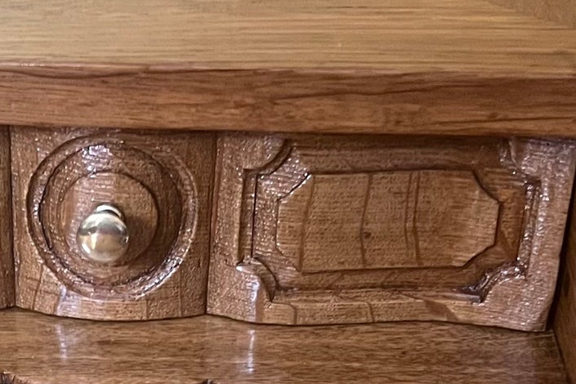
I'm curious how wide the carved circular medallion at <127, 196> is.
~5.2 centimetres
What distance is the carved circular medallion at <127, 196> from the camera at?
~68.7 centimetres
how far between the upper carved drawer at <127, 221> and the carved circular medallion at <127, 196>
~0.8 centimetres
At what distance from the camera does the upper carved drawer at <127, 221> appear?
~69.1 centimetres
